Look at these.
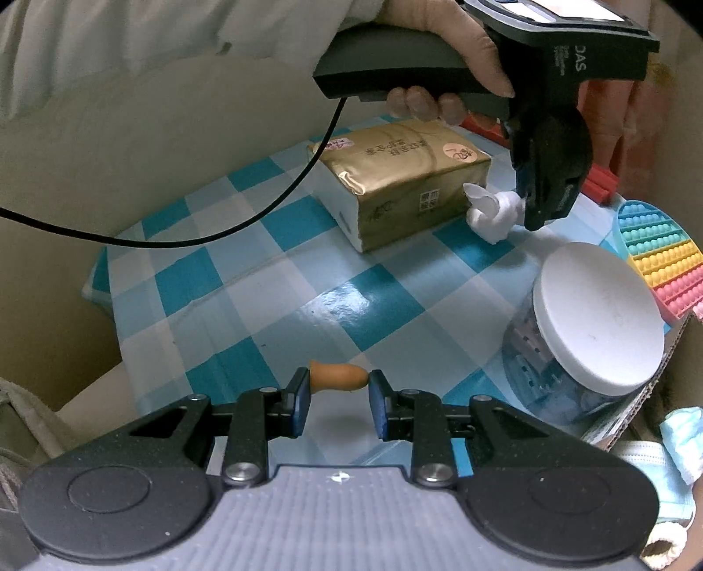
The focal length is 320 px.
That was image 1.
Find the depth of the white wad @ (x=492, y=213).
23.0 centimetres.
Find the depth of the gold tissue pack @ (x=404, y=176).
22.6 centimetres.
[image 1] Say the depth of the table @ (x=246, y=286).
25.5 centimetres.
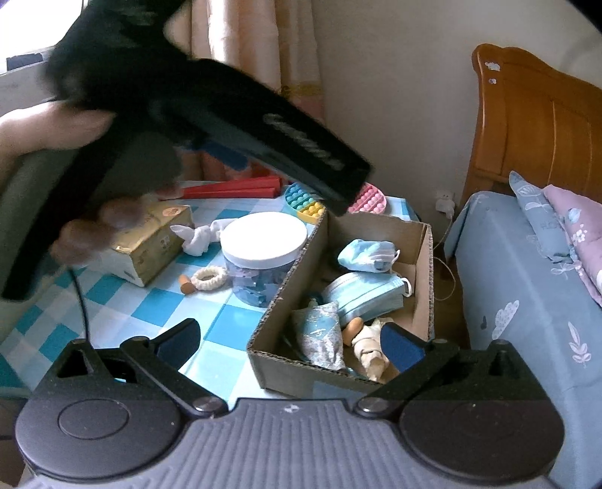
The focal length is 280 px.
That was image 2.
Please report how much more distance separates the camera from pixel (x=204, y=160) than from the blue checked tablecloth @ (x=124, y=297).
42.6 centimetres.
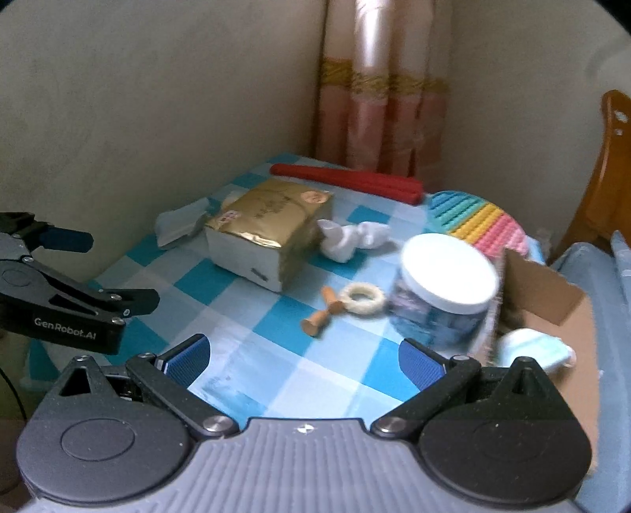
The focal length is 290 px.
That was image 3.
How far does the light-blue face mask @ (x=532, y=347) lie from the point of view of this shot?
21.4 centimetres.
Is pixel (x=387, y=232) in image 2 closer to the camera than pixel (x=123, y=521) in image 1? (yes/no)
No.
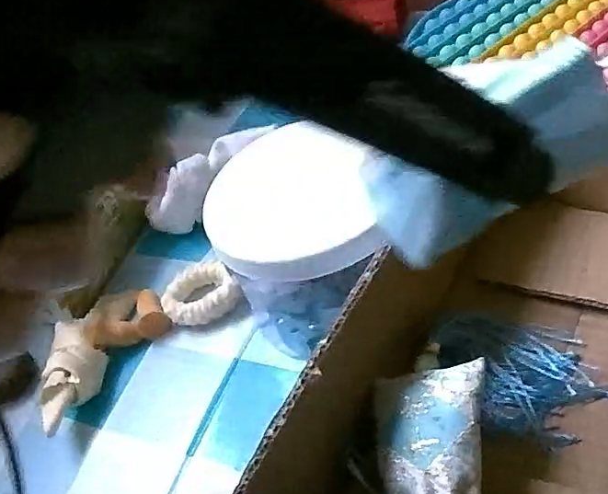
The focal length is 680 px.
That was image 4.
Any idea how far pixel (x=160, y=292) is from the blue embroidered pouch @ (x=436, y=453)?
21.3 centimetres.
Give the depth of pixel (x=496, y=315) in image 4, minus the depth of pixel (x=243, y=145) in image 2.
21.0 centimetres.
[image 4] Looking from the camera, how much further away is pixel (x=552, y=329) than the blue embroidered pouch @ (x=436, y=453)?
6.0 centimetres.
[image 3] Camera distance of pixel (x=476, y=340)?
23.2 centimetres.
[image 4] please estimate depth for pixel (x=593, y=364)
26.9 centimetres.
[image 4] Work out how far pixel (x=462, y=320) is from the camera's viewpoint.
29.8 centimetres.
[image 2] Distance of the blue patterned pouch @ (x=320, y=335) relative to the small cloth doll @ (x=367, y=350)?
4.4 centimetres.
